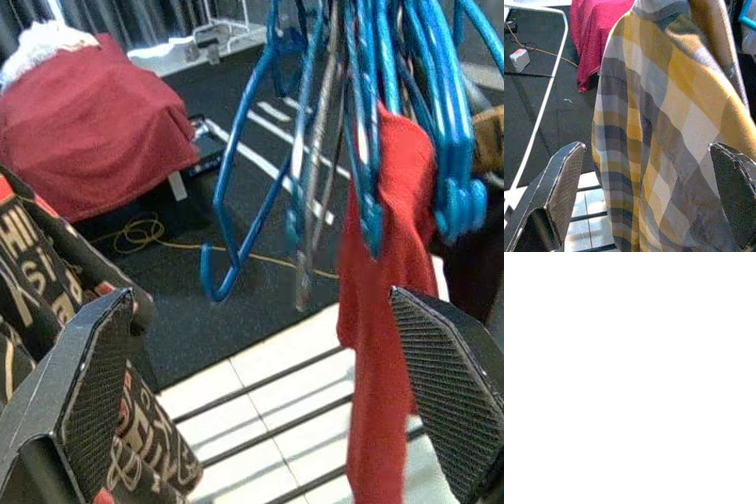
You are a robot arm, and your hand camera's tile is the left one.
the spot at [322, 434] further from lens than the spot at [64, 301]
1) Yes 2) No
1
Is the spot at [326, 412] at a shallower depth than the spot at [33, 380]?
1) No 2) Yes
1
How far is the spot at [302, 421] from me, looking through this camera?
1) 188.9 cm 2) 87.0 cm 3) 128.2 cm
2
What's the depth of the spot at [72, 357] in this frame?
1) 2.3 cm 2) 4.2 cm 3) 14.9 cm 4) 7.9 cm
4
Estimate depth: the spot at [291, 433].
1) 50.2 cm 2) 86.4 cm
2
